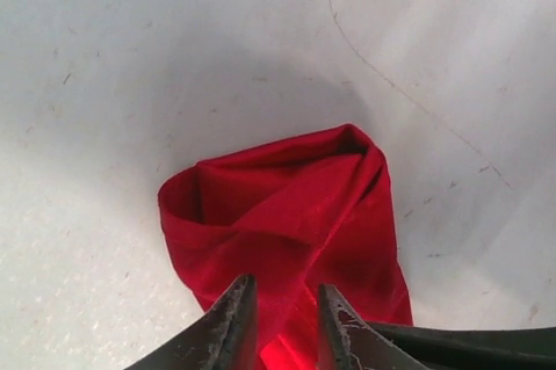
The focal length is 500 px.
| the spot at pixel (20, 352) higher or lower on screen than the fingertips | lower |
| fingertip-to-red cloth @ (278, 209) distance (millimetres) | 31 |
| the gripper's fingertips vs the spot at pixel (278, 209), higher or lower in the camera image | lower |
